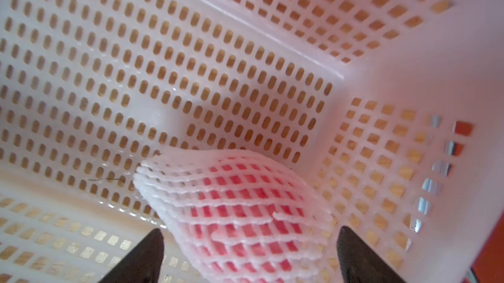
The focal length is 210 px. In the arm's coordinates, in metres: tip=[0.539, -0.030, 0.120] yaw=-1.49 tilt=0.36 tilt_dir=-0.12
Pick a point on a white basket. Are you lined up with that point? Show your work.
White basket: pixel (359, 60)
Going straight down, the gripper lands at: (250, 214)
Gap right in the image ≈ 0.088 m
Gap up in the image ≈ 0.088 m
Image right, in the arm's axes = (cos(yaw), sin(yaw)) = (cos(-1.49), sin(-1.49)) = (0.081, -0.997)
Image up, in the arm's axes = (-sin(yaw), cos(yaw)) = (0.997, 0.081)
Move = gap right × image right + gap up × image up = 0.088 × (0.081, -0.997) + 0.088 × (0.997, 0.081) = (0.095, -0.081) m
Goal = tip + move = (0.539, -0.030) + (0.095, -0.081) = (0.634, -0.111) m
Distance to move = √(0.095² + (-0.081)²) = 0.125 m
Lined up (within 0.02 m)? 0.125 ≥ 0.02, so no
